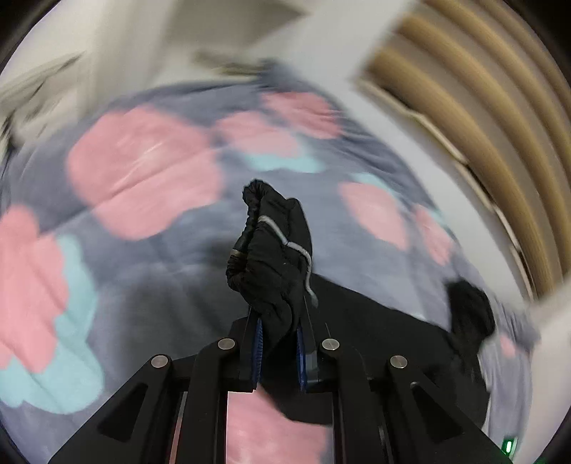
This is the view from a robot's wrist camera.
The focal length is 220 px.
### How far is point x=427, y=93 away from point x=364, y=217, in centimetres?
I get 51.5 centimetres.

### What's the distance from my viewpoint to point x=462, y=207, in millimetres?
Estimated at 642 millimetres.

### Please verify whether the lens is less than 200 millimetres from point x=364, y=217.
nope

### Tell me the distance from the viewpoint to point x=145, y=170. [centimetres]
Looks like 28.7 centimetres.

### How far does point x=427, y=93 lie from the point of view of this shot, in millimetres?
It's roughly 467 millimetres from the lens.

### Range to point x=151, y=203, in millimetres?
Maybe 266 millimetres.

